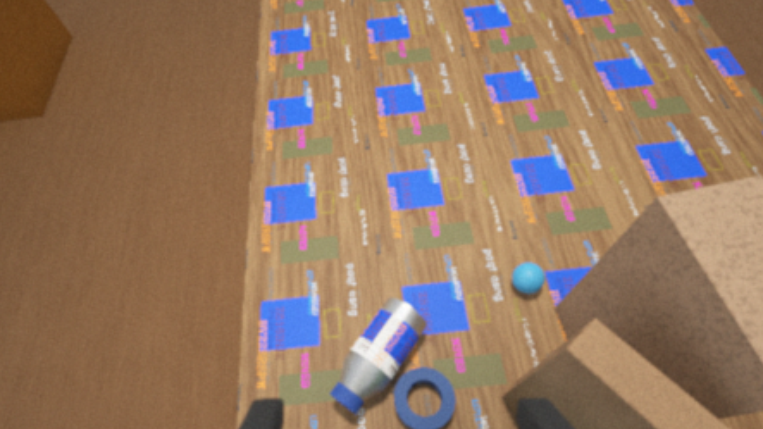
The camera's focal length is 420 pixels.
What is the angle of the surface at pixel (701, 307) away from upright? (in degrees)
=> 0
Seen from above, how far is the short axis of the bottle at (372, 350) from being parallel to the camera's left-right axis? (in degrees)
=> 39
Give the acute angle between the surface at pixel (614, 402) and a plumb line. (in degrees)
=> 1
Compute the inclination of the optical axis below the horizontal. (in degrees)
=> 57
